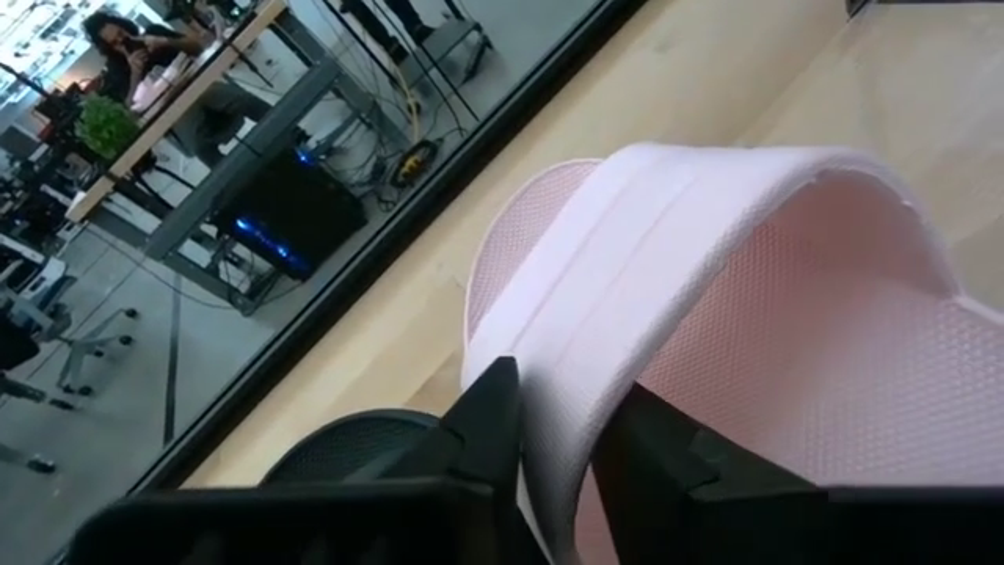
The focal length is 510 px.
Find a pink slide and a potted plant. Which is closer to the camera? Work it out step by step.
Pink slide: pixel (866, 366), depth: about 12.1 cm
Potted plant: pixel (105, 123), depth: about 203.2 cm
Comparison: 12.1 < 203.2
Answer: pink slide
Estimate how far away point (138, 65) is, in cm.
287.6
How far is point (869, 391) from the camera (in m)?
0.12
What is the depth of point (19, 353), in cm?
304.2
